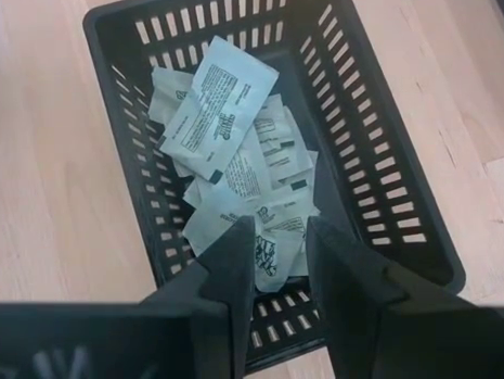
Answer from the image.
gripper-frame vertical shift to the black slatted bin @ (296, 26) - Up: 68mm
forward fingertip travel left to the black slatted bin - 107mm
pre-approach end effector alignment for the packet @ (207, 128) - Left: 28mm, up: 20mm
